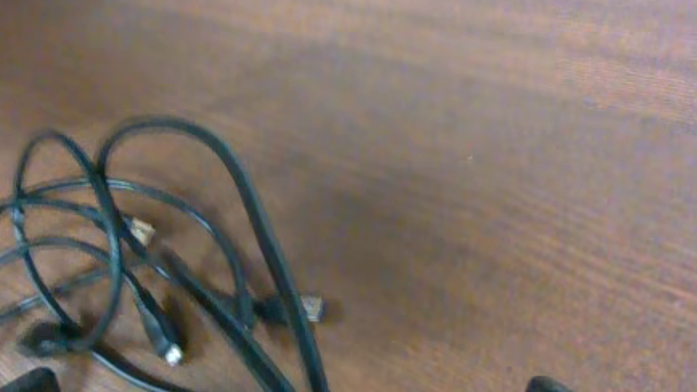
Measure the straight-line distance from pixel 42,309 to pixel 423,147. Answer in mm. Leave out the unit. 249
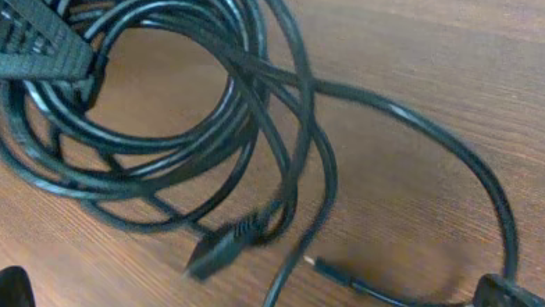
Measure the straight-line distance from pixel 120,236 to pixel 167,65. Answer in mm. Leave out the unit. 181
